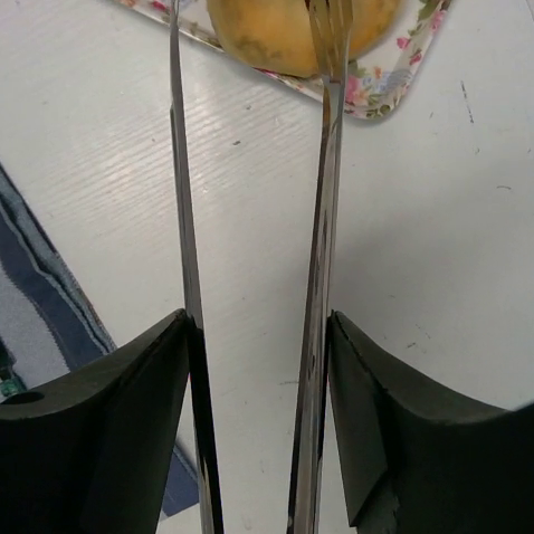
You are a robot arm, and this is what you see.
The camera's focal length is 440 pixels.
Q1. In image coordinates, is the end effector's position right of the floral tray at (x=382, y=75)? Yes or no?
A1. no

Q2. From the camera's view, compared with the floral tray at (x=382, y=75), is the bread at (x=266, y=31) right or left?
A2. left

